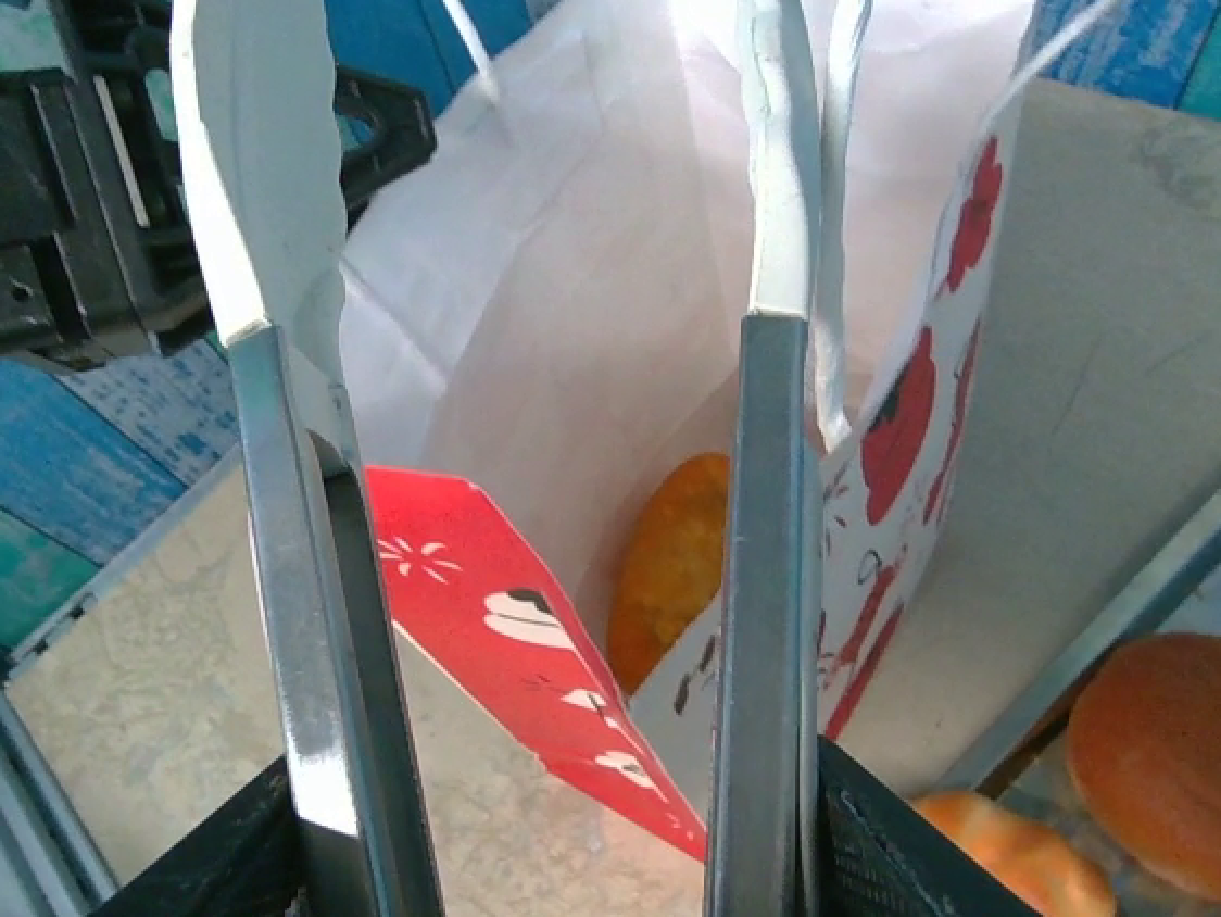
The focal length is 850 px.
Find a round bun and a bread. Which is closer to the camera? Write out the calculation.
Round bun: at (674, 550), depth ≈ 38.0 cm
Bread: at (1152, 733), depth ≈ 30.4 cm
Depths: 30.4 < 38.0
Closer to the camera: bread
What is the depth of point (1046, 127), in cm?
51.3
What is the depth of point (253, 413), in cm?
9.0
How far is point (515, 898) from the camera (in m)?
0.376
